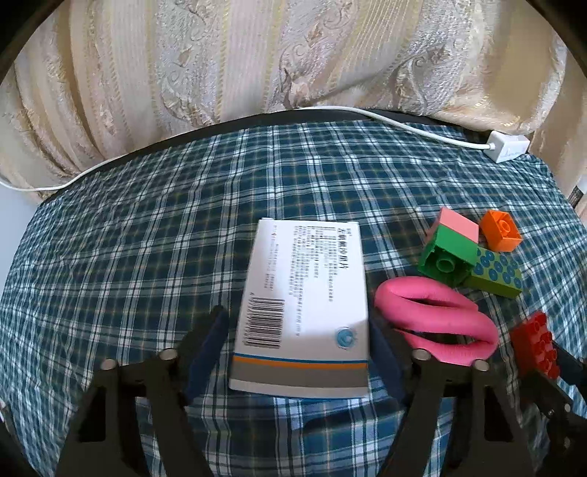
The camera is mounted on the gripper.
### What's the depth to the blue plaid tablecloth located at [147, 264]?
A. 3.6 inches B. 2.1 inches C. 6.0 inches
C. 6.0 inches

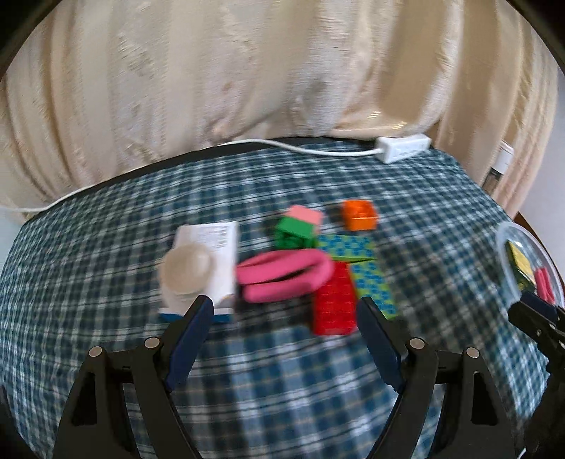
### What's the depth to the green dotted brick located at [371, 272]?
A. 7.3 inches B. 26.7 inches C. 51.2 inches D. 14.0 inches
A. 7.3 inches

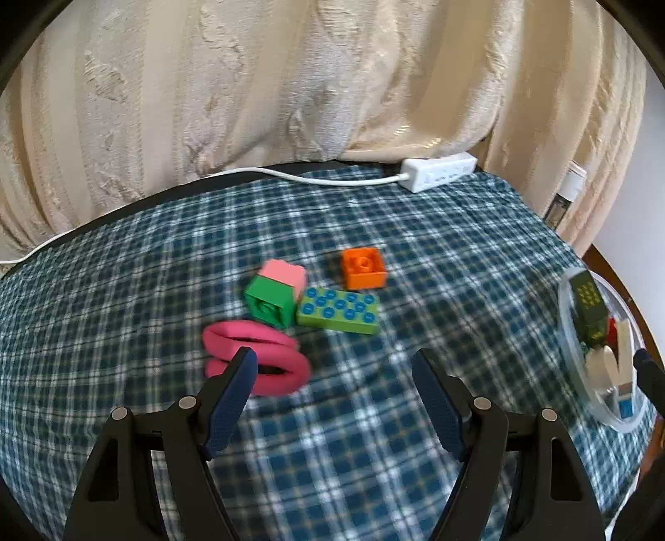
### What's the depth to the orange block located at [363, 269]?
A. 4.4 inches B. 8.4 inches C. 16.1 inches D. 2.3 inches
B. 8.4 inches

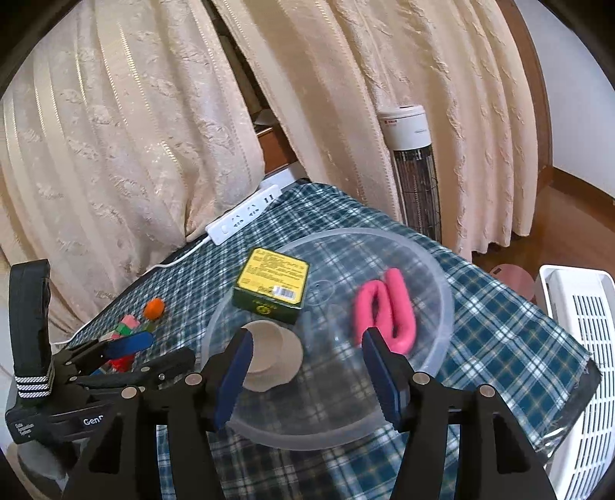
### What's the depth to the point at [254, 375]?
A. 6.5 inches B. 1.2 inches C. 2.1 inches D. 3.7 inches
A. 6.5 inches

